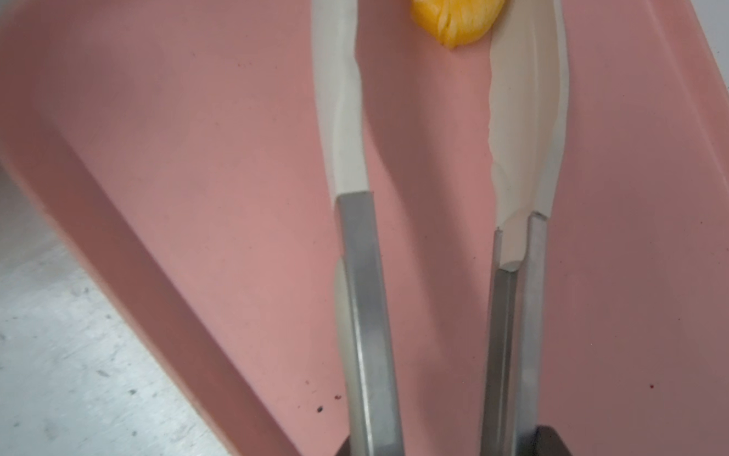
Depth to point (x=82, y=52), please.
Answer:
12.3 centimetres
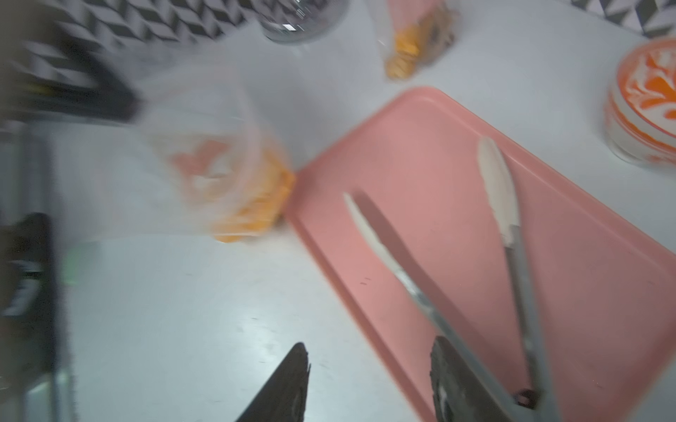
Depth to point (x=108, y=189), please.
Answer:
31.0 centimetres
